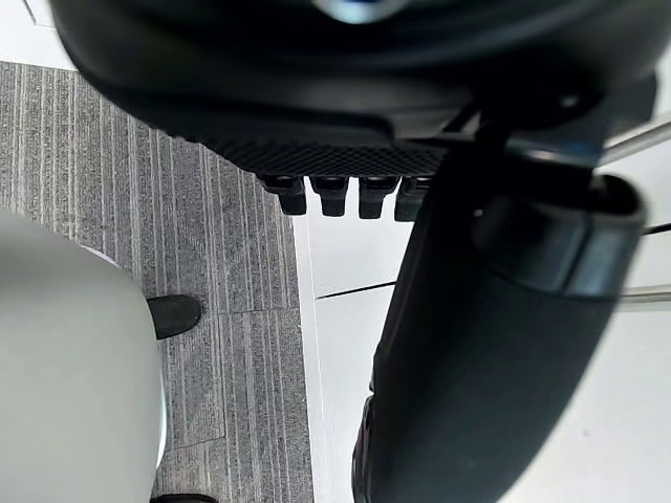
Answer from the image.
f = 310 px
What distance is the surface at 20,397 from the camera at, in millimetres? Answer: roughly 107 mm
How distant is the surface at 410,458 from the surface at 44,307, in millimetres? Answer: roughly 157 mm
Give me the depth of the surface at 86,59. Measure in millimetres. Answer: roughly 43 mm
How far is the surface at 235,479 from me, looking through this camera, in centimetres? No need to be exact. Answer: roughly 55 cm
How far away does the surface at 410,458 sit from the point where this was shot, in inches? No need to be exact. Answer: roughly 2 in
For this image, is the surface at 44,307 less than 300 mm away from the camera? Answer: yes
